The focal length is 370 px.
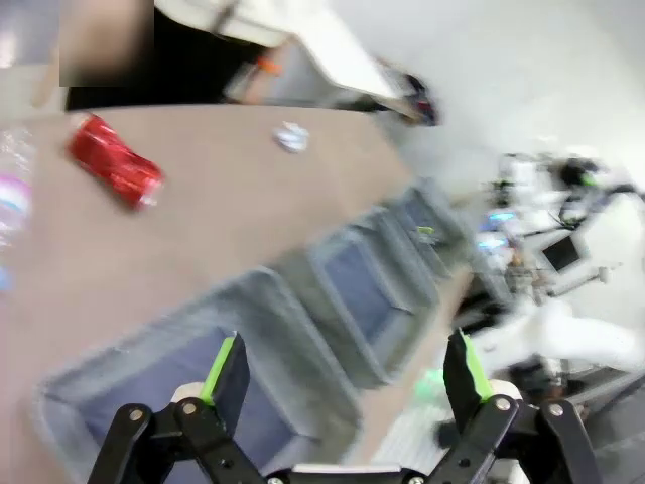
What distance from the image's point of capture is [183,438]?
0.090 meters

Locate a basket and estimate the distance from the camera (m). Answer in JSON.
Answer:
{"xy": [271, 301], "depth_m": 0.395}

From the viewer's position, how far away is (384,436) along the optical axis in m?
0.510

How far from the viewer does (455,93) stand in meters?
3.216

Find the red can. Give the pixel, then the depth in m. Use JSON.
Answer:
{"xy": [115, 162], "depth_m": 0.349}

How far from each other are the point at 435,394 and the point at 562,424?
3.066ft

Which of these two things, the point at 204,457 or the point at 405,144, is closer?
the point at 204,457

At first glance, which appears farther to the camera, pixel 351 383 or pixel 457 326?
pixel 457 326

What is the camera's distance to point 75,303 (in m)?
0.296

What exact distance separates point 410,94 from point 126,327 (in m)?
2.495

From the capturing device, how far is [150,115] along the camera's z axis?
18.34 inches

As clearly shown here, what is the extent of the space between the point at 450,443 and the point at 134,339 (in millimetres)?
819

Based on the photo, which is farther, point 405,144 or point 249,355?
point 405,144

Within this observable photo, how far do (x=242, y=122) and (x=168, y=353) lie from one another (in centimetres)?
43.4

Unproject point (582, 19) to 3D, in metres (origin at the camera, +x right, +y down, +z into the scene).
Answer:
(2.354, -2.101, 2.261)

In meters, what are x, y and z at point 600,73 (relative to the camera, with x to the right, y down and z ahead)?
(2.498, -1.596, 2.366)

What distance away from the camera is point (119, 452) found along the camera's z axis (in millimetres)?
76

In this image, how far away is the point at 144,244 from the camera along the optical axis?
0.383m

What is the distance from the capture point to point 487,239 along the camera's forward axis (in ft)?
6.415
